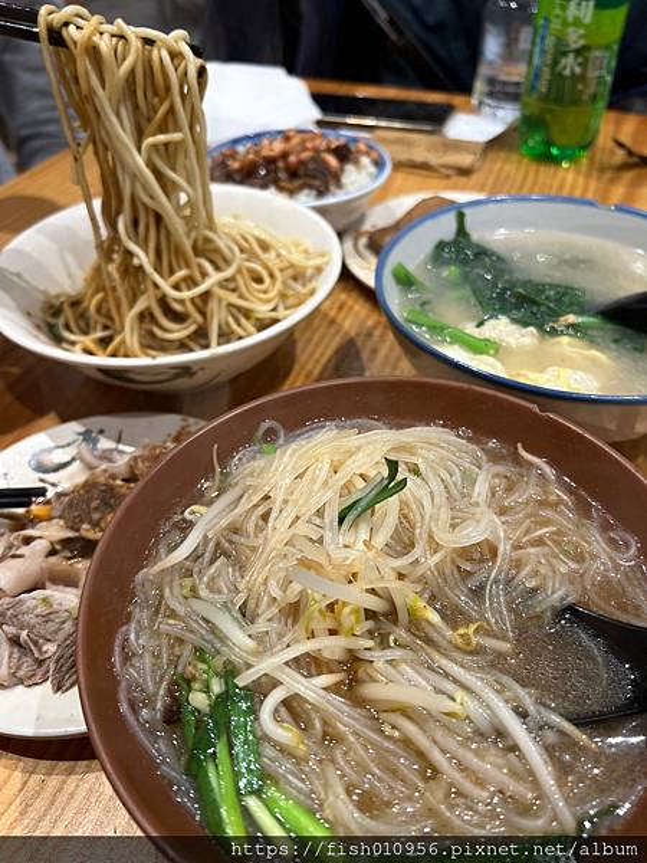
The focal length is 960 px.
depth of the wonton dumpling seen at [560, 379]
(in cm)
Roughly 44.5 centimeters.

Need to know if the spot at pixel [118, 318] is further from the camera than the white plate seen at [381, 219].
no

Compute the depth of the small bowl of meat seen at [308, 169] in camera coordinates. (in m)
The small bowl of meat seen at [308, 169] sits about 0.638 meters away.

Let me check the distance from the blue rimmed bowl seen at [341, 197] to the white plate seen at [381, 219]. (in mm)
approx 43 millimeters

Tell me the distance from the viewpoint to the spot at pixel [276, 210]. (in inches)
22.1 inches or so.

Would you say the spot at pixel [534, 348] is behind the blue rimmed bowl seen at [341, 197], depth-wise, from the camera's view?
no

